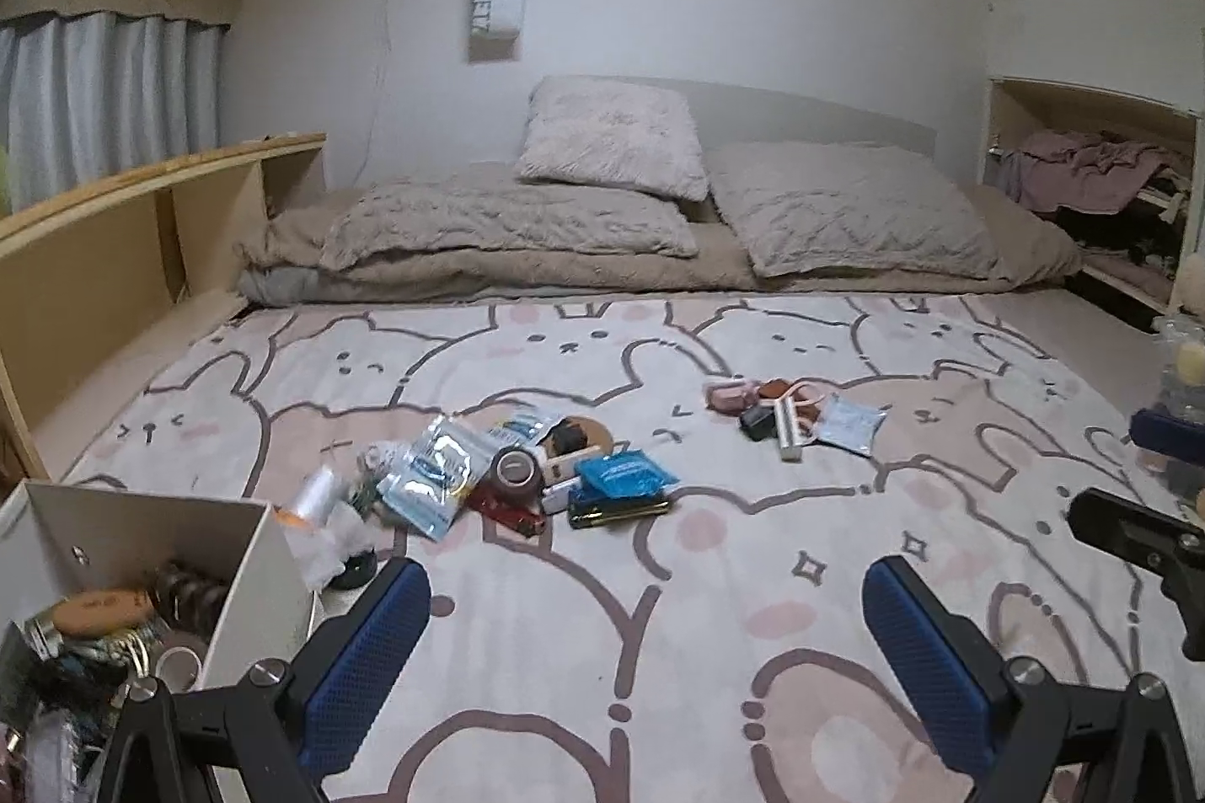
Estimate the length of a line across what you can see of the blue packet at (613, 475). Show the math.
Actual span ≈ 6.9 cm
Edges: (581, 478), (667, 471)
Span in the image = √((667 - 581)² + (478 - 471)²) = 86 px
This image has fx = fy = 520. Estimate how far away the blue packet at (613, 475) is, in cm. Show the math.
Distance from the camera = focal length × actual span / span in the image = 520 × 6.9 / 86 = 41.7 cm
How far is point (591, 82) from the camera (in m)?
0.981
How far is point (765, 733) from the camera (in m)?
0.243
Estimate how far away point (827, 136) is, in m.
1.204
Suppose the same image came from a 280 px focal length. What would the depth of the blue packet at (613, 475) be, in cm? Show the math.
Distance from the camera = focal length × actual span / span in the image = 280 × 6.9 / 86 = 22.5 cm
